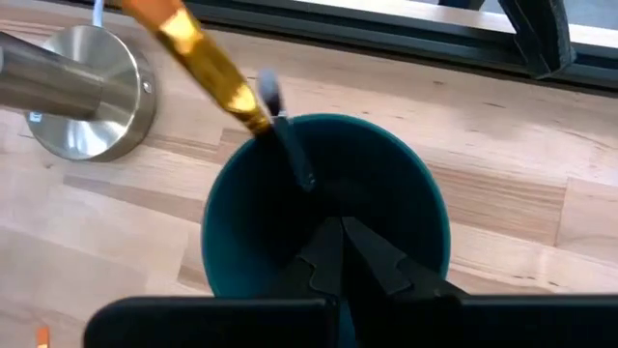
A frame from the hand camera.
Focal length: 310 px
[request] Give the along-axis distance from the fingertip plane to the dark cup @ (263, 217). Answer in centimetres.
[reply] Approx. 2.5 centimetres.
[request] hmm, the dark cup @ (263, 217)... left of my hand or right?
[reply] Left.
